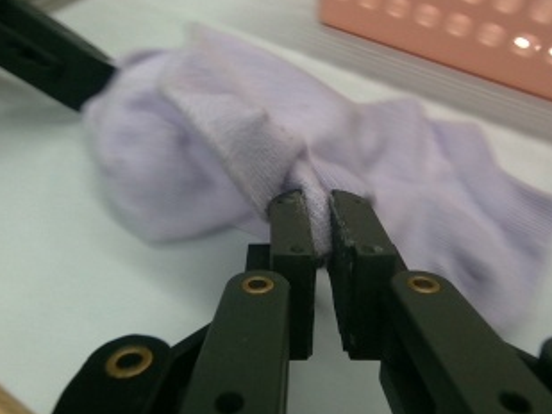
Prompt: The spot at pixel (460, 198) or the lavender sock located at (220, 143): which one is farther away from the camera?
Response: The spot at pixel (460, 198).

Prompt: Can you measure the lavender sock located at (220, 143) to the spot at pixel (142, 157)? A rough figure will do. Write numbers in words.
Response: Three centimetres.

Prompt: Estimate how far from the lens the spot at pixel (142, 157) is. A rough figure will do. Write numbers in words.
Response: Twelve centimetres.

